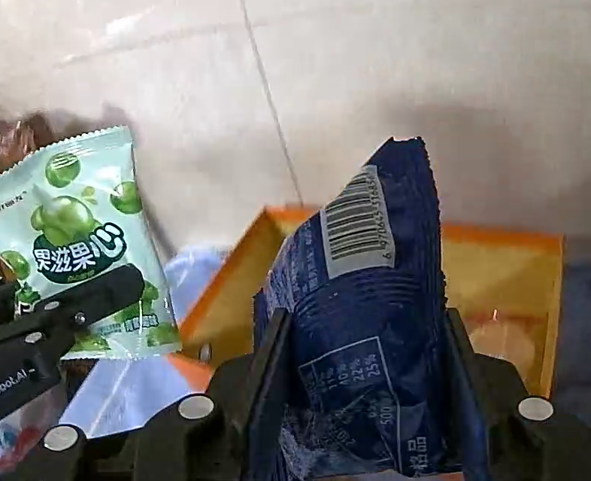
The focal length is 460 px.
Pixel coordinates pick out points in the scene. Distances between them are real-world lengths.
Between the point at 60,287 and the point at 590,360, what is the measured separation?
1.522 feet

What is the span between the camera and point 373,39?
15.03 inches

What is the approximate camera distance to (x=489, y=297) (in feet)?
1.565

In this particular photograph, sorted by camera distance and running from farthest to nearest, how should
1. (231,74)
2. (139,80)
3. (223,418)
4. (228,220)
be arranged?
(228,220) → (139,80) → (231,74) → (223,418)

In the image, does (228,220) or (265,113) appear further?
(228,220)

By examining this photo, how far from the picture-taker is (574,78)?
321 mm

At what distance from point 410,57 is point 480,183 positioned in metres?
0.148

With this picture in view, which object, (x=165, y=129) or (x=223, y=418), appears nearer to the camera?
(x=223, y=418)

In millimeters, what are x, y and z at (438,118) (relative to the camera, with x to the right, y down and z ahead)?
(133, -114, 409)

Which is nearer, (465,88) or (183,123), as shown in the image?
(465,88)

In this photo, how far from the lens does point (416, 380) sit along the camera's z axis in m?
0.094

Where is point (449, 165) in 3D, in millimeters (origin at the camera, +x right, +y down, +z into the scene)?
(152, -74, 439)

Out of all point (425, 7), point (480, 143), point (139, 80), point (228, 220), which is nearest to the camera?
point (425, 7)

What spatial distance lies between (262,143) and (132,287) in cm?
34.4

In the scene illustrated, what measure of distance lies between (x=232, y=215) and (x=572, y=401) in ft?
1.585

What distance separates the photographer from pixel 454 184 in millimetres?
451

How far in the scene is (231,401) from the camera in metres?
0.088

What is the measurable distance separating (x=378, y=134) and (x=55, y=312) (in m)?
0.359

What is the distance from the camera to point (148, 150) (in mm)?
626

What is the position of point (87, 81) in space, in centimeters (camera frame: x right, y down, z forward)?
(-30.4, -21.5, 58.7)

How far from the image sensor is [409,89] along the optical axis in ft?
1.318

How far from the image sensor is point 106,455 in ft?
0.248

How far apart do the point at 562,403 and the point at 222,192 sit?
0.481 meters
